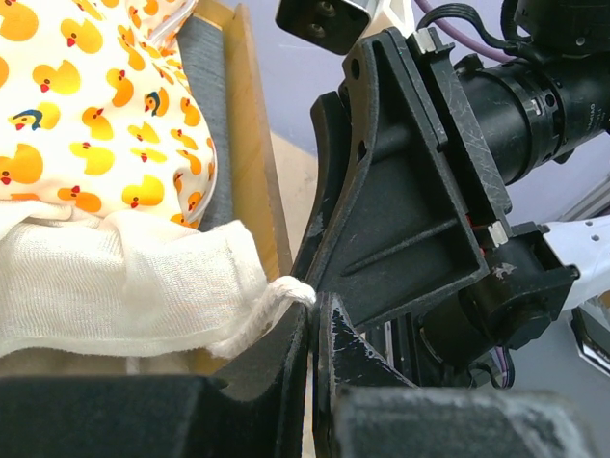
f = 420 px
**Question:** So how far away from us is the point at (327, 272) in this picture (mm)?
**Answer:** 156 millimeters

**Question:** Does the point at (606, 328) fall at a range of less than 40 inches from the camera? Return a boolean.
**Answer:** True

